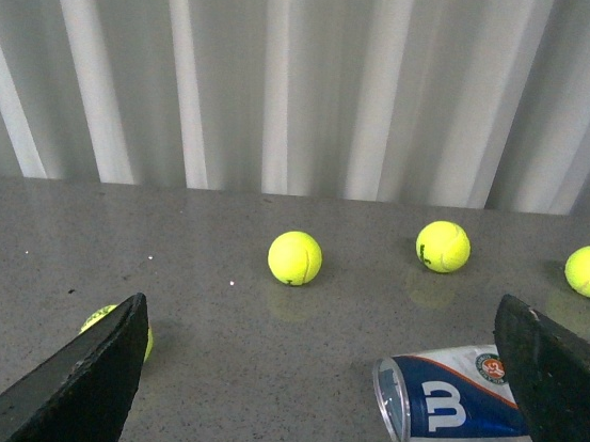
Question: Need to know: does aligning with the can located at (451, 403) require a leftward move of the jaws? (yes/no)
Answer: No.

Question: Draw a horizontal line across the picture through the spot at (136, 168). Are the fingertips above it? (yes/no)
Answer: No.

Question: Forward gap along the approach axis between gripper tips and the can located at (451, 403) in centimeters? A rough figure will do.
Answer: 14 centimeters.

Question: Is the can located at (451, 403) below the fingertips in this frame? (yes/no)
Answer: Yes.

